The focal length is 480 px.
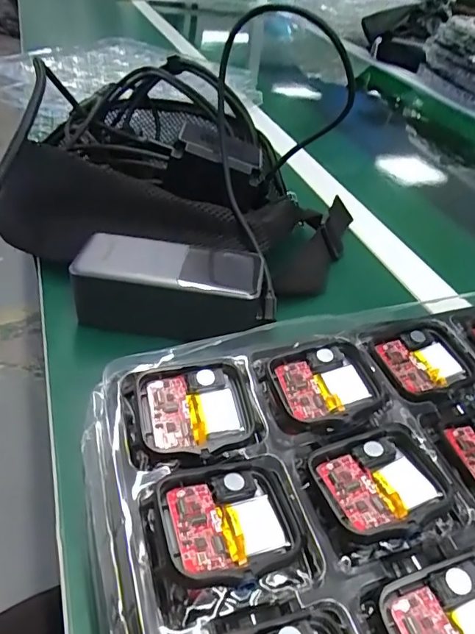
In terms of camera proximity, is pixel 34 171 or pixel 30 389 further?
pixel 30 389

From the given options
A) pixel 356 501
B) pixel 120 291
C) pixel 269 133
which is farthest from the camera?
pixel 269 133

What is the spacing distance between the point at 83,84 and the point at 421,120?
0.710 m

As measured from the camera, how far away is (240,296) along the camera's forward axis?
0.322 metres

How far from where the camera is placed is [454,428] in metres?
0.195

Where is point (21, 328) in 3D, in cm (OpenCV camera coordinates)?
(-58.3, 3.1, 130.3)

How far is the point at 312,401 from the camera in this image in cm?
19.4

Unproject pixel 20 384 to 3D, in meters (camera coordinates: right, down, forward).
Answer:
(-0.535, 0.166, 1.191)

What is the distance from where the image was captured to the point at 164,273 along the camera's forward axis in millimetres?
325

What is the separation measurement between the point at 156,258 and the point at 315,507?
8.39 inches

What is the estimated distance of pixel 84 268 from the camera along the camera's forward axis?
326mm

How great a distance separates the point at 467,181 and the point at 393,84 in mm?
338

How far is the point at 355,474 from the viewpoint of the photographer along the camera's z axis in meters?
0.175

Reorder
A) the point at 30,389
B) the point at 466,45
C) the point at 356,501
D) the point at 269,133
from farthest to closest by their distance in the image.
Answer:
1. the point at 30,389
2. the point at 466,45
3. the point at 269,133
4. the point at 356,501

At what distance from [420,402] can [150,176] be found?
12.22 inches

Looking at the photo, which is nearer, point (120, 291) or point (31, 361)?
point (120, 291)

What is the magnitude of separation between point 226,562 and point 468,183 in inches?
38.21

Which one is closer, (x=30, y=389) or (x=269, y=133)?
(x=269, y=133)

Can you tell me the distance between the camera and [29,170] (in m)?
0.391

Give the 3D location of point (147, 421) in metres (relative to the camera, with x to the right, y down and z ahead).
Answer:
(-0.034, 0.039, 0.181)

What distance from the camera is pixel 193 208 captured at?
393 millimetres

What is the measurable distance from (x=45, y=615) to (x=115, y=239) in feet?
1.143

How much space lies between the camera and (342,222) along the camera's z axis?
472 millimetres
